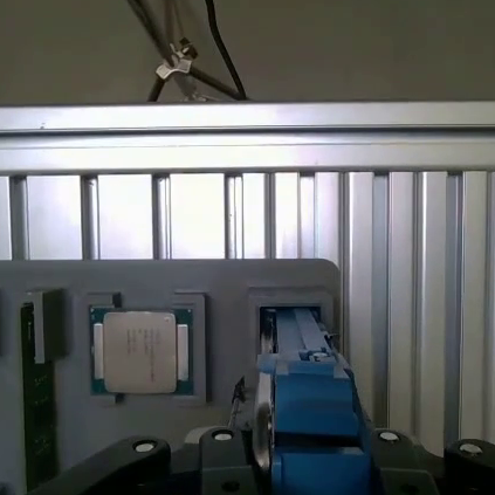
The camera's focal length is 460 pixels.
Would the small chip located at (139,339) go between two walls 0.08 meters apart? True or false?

true

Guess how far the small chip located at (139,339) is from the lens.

0.231 meters

